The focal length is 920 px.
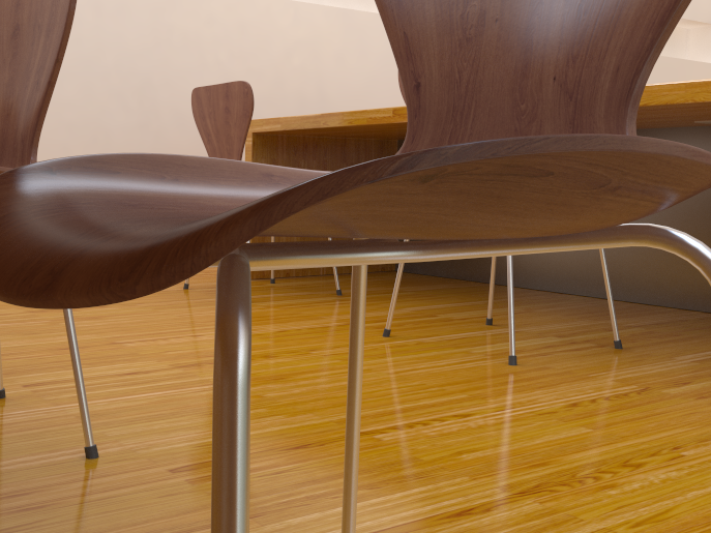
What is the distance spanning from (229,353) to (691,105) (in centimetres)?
199

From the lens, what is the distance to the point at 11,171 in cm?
55

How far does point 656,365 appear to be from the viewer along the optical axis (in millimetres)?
1979

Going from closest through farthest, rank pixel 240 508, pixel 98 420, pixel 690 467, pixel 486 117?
pixel 240 508 < pixel 486 117 < pixel 690 467 < pixel 98 420

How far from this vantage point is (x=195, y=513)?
3.42ft

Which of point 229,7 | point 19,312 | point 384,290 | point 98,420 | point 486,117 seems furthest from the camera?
point 229,7

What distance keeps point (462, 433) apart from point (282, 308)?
1.37 meters

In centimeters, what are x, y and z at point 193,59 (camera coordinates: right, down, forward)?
(-70, -89, 389)

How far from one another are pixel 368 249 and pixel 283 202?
0.70 feet

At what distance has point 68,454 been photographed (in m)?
1.25

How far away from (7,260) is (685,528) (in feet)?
2.89

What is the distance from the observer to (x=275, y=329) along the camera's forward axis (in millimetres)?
2341

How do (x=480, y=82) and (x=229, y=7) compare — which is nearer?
(x=480, y=82)

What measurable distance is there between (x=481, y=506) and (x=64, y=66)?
297cm

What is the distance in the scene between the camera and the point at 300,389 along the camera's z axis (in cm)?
168

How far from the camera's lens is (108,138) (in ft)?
12.1

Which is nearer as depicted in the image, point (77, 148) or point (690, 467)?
point (690, 467)

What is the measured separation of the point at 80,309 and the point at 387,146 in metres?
1.67

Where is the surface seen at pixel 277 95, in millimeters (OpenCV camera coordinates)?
(-356, -783, 4178)

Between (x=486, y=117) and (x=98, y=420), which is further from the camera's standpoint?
(x=98, y=420)

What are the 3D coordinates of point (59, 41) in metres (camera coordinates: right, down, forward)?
(-0.40, -0.30, 1.20)

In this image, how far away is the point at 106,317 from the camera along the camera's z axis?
2.49m

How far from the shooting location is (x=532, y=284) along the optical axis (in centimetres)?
335
